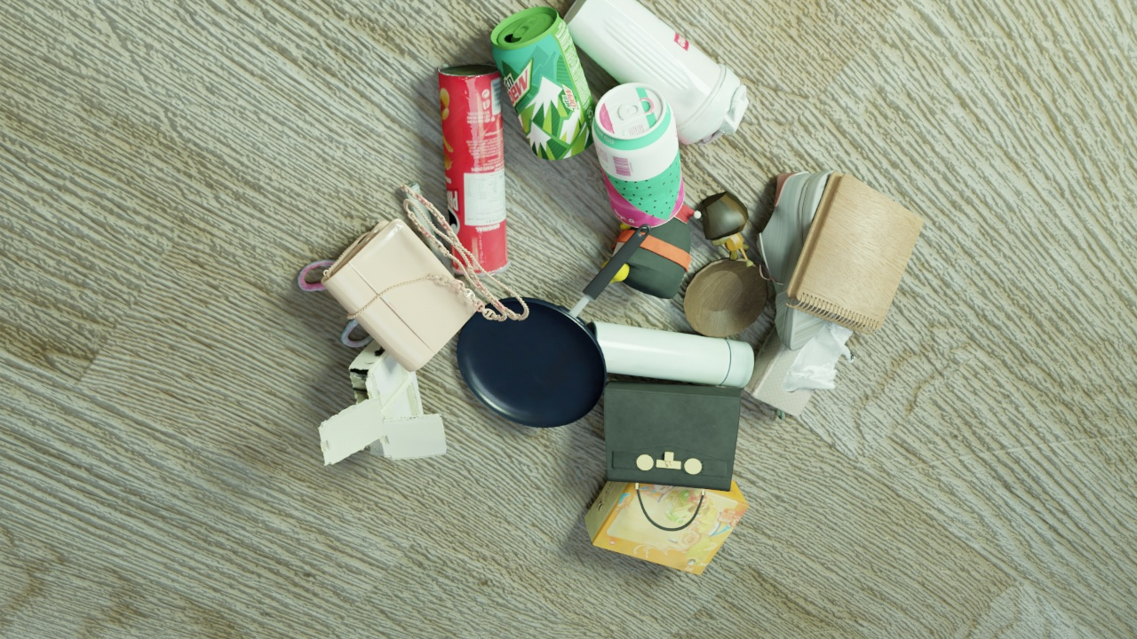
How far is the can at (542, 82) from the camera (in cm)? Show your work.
Endpoints: (519, 11), (572, 155)
True size ≈ 16.5 cm
Apparent size = √((572 - 519)² + (155 - 11)²) = 153 px
Focal length ≈ 820 px
Depth = focal length · true size / apparent size = 820 · 16.5 / 153 = 88.4 cm
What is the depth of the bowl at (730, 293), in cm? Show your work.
Endpoints: (683, 298), (767, 298)
True size ≈ 11.2 cm
Apparent size = 767 - 683 = 84 px
Depth = focal length · true size / apparent size = 820 · 11.2 / 84 = 109.3 cm
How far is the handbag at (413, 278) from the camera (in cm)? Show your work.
Endpoints: (402, 186), (526, 318)
True size ≈ 20.2 cm
Apparent size = √((526 - 402)² + (318 - 186)²) = 181 px
Depth = focal length · true size / apparent size = 820 · 20.2 / 181 = 91.5 cm
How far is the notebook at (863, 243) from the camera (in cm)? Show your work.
Endpoints: (879, 191), (829, 322)
True size ≈ 17.7 cm
Apparent size = √((879 - 829)² + (322 - 191)²) = 140 px
Depth = focal length · true size / apparent size = 820 · 17.7 / 140 = 103.7 cm
